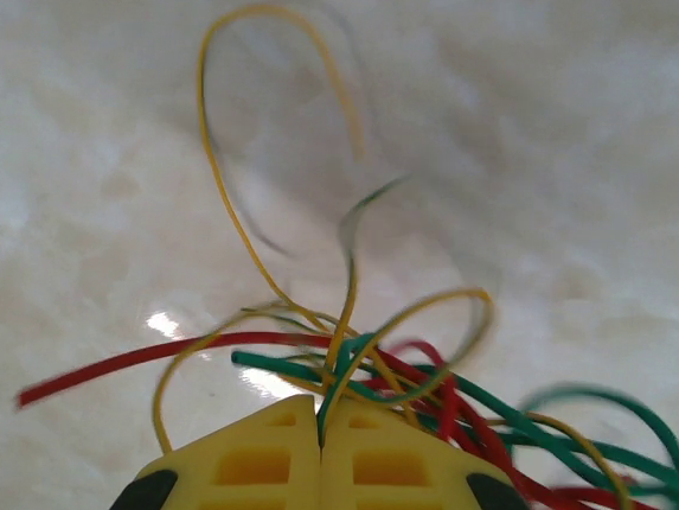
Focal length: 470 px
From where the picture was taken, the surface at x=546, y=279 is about 17.5 centimetres away.
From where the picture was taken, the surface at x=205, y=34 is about 15.9 centimetres away.
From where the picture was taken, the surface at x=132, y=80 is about 16.2 centimetres away.
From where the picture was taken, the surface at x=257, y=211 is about 17.0 centimetres away.
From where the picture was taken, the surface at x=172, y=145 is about 16.6 centimetres away.
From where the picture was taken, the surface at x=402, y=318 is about 17.6 centimetres away.
